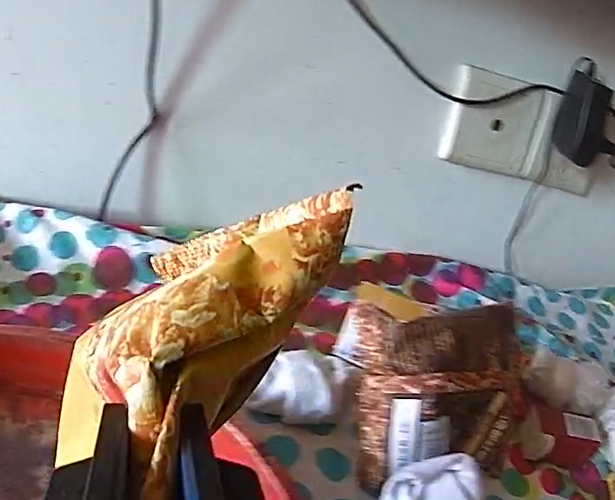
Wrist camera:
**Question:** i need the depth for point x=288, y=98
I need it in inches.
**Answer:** 16.3

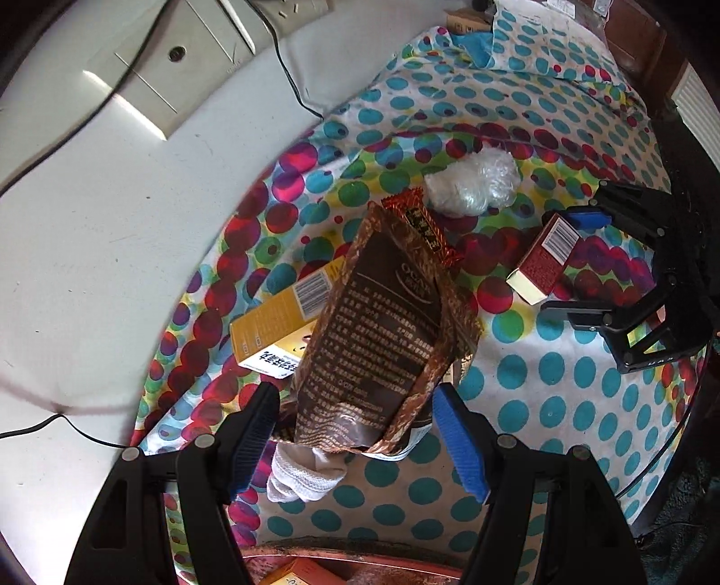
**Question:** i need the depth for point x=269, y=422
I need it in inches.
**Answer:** 3.8

